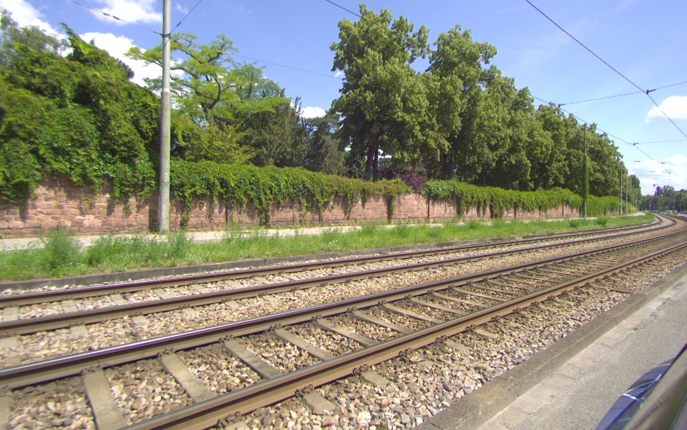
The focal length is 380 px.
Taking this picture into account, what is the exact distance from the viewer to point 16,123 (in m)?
10.3

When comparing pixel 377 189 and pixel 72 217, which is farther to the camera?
pixel 377 189

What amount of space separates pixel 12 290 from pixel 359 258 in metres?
6.93

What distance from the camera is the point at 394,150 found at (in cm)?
2466

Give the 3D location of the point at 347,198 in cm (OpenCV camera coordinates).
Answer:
(20, -87, 2004)

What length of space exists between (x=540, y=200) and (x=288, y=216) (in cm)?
3192

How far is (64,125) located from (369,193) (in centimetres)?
1419

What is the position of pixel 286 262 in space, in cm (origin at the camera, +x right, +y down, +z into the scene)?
(-141, 112, 920)

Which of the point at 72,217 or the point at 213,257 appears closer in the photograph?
the point at 213,257

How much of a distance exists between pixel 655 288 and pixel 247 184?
1319 centimetres

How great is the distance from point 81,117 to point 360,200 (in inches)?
525

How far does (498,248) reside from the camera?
1394 centimetres

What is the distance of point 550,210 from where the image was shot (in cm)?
4267

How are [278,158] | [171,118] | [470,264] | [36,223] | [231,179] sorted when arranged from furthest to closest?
[278,158] → [231,179] → [171,118] → [36,223] → [470,264]

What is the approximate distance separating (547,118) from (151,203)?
172 feet

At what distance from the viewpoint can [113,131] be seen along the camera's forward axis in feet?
39.3

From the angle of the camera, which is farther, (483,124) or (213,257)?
(483,124)

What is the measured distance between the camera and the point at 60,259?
664 cm

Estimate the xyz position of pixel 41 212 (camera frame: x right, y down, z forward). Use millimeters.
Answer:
(-9107, -56, 11037)

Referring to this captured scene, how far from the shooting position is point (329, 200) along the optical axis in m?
19.2

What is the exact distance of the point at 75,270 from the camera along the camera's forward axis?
6609 millimetres

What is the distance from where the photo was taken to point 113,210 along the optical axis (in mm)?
12438

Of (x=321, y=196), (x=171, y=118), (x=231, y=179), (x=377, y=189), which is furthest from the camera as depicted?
(x=377, y=189)
